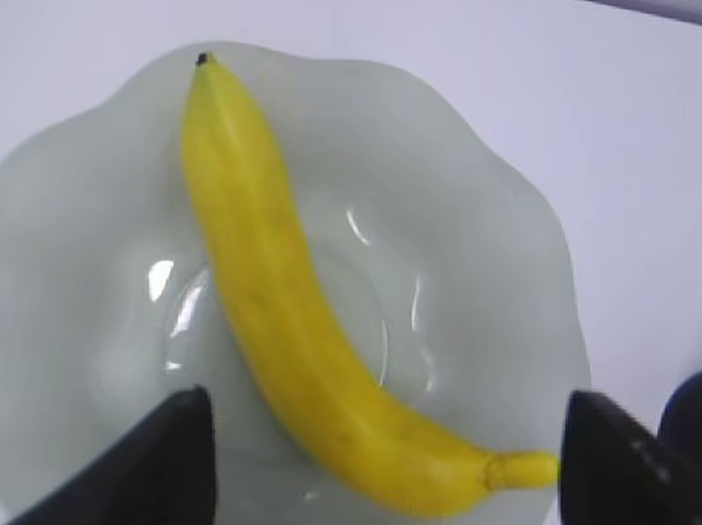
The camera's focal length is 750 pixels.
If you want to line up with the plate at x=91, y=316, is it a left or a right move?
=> left
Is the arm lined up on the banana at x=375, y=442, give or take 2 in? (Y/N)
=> N
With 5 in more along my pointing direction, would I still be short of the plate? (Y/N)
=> Y
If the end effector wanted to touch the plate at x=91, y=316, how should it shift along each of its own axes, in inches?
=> left: 4.2 in, down: 2.0 in and forward: 6.0 in
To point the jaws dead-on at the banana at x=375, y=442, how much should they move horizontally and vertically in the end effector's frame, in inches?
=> left: 0.1 in and down: 3.2 in
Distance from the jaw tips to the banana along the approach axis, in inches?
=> around 4.6 in
